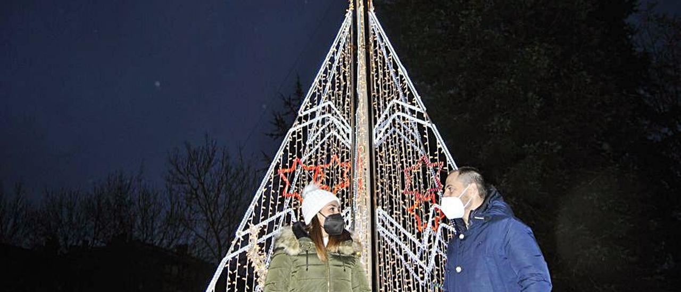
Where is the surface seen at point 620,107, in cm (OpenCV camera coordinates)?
(465, -64, 873)

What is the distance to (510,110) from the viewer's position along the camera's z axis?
318 inches

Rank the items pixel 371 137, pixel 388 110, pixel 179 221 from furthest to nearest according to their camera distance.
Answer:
pixel 179 221
pixel 388 110
pixel 371 137

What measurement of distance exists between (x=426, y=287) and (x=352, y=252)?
2145 mm

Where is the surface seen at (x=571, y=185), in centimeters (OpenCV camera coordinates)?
(350, 59, 796)

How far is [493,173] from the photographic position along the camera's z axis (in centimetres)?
813

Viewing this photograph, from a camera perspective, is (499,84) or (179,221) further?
(179,221)

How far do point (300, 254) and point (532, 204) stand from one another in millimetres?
6505

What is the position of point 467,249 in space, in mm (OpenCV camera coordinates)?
(539, 439, 2232)

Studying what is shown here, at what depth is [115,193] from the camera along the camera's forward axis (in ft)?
63.6

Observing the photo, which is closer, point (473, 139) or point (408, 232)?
point (408, 232)

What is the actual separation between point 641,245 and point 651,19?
5.36 meters

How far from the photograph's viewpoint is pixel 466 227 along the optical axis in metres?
2.35

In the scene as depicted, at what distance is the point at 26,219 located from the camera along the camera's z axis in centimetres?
1984

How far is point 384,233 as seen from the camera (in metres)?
3.86

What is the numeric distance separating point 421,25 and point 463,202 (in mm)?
7352

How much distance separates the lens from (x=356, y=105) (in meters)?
3.55

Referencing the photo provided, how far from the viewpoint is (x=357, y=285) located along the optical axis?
2498 millimetres

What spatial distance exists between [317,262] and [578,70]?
7417mm

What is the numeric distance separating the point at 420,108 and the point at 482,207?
1645 mm

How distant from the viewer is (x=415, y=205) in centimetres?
425

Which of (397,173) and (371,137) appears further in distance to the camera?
(397,173)

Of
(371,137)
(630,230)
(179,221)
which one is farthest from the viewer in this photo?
(179,221)
